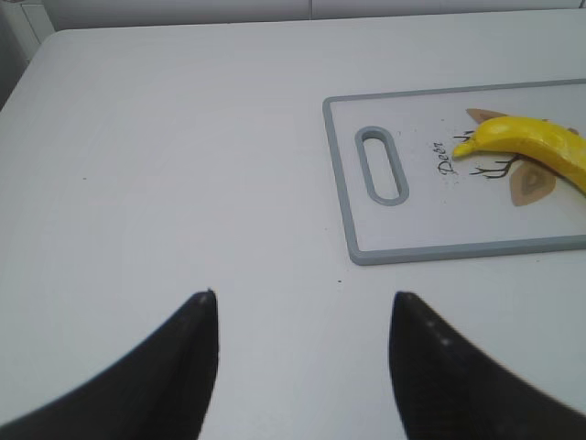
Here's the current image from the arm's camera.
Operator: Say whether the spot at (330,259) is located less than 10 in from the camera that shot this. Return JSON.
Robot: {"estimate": false}
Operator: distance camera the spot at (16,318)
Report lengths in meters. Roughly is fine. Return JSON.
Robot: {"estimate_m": 0.37}
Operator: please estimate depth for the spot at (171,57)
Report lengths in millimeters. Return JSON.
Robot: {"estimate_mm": 601}
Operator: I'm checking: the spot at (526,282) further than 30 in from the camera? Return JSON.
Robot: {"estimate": false}
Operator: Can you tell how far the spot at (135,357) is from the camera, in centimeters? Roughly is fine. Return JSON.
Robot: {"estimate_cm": 8}
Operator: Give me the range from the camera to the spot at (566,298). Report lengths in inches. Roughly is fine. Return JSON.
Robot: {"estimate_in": 14}
